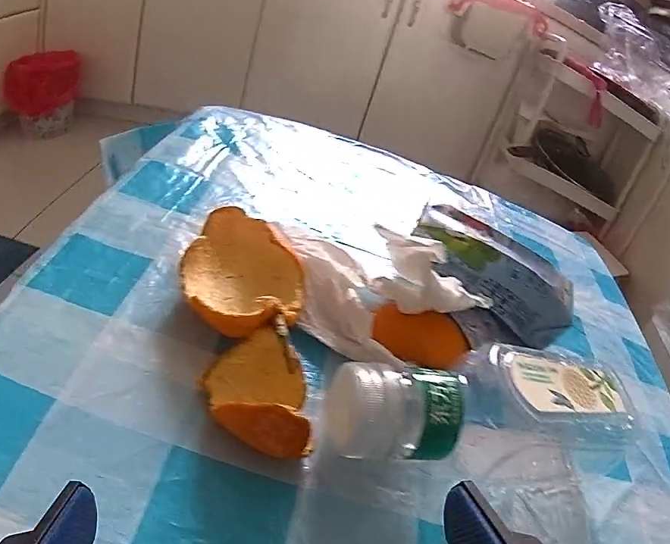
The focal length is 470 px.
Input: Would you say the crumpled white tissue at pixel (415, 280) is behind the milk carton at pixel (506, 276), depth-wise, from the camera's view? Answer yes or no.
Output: no
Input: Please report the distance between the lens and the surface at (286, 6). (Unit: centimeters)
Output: 116.2 cm
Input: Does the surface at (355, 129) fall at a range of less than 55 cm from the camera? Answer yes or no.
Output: no
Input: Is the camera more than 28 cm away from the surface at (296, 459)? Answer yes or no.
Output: no
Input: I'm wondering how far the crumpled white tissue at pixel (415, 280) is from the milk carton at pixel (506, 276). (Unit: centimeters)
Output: 8.0 cm
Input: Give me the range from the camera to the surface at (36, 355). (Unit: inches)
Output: 7.0 in
